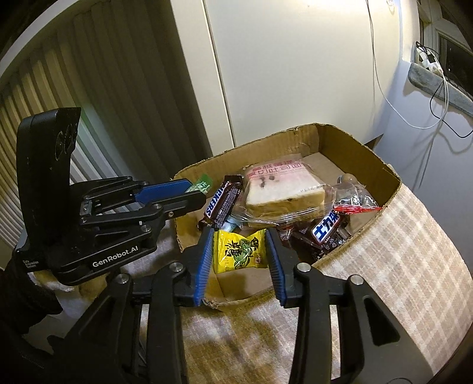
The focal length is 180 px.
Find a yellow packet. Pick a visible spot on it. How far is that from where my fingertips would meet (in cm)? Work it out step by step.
Where the fingertips would meet: pixel (239, 237), depth ≈ 12.9 cm
Yellow packet: pixel (238, 254), depth ≈ 10.8 cm
Forward = object depth − fingertip depth = 10.8 − 12.9 = -2.1 cm
Right of the fingertips ≈ -0.1 cm
Down from the fingertips ≈ 0.6 cm
Total distance = √(forward² + right² + down²) = √((-2.1)² + (-0.1)² + 0.6²) = 2.2 cm
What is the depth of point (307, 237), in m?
0.168
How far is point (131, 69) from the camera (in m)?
0.228
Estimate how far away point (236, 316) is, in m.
0.152
